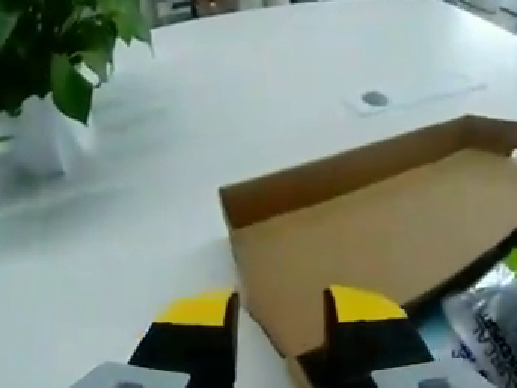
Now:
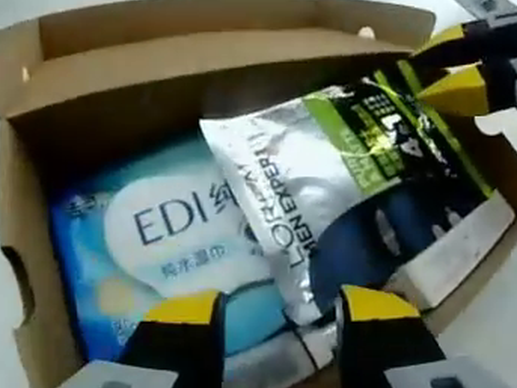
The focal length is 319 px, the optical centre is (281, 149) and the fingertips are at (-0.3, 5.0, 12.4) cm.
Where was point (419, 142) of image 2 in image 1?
out of view
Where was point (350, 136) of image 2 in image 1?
out of view
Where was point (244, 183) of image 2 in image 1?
[478, 344]
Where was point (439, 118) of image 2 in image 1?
out of view
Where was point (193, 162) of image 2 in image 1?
[437, 334]
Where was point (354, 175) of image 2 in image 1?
out of view
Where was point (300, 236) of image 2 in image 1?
[515, 370]
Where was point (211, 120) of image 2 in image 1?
[447, 297]
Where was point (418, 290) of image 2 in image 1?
out of view
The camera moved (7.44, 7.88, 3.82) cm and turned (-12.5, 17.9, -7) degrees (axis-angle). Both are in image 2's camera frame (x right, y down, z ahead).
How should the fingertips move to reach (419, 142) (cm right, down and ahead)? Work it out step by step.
Same point in image 1: out of view, so can't triangulate
Depth ≈ 19.2 cm
Right of the camera ≈ 8.9 cm
Down from the camera ≈ -0.5 cm
Offset = (right, down, depth) - fingertips = (8.9, -0.5, 19.2) - (-0.3, 5.0, 12.4) = (9.2, -5.5, 6.8) cm
Between the fingers? no
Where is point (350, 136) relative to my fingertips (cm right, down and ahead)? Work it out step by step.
Same point in image 1: out of view, so can't triangulate
Depth ≈ 18.3 cm
Right of the camera = (x - centre x) · depth / focal length = (350 - 281) · 18.3 / 319 = 4.0 cm
Down from the camera = (y - centre y) · depth / focal length = (136 - 149) · 18.3 / 319 = -0.7 cm
Offset = (right, down, depth) - fingertips = (4.0, -0.7, 18.3) - (-0.3, 5.0, 12.4) = (4.3, -5.7, 5.9) cm
Between the fingers? no
